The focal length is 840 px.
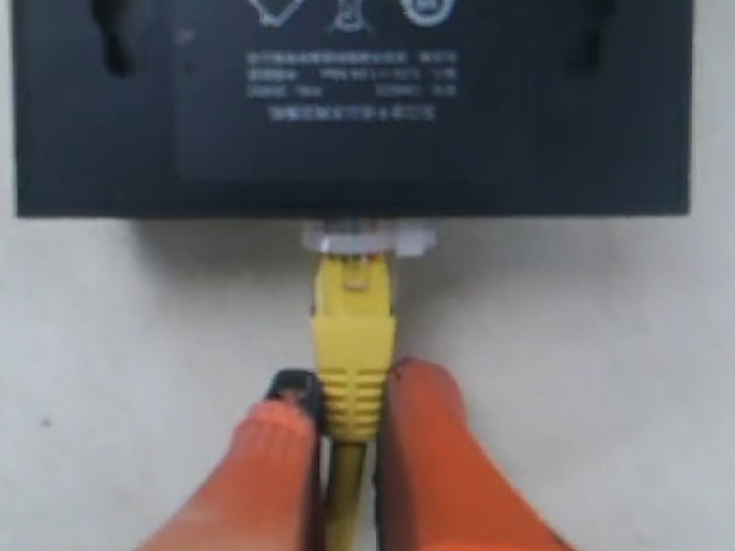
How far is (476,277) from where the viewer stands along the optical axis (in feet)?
0.465

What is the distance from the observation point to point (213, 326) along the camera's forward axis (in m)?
0.140

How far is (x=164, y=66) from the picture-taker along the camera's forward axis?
0.094 metres

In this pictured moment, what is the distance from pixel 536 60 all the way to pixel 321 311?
0.136 ft

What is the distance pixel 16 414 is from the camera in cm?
14.0

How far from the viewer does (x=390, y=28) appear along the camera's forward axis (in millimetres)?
92

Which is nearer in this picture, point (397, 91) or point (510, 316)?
point (397, 91)

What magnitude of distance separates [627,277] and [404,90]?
67 mm

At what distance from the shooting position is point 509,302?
0.143 meters

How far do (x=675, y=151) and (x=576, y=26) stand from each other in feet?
0.062

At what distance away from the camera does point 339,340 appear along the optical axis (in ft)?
0.364

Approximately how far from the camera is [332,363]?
0.367 feet

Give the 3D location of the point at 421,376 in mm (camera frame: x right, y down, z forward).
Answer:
(7, 13, 112)

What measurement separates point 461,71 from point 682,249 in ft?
0.222

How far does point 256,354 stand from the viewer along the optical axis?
0.141 meters

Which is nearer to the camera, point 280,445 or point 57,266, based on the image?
point 280,445

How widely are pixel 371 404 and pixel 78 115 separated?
52 millimetres

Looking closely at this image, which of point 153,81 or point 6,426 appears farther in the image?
point 6,426

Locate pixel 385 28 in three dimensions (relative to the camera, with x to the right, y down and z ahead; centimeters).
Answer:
(0.2, -2.8, 9.2)

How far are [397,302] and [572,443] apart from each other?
0.129 feet

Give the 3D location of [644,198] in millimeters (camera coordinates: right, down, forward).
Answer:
(33, -9, 100)
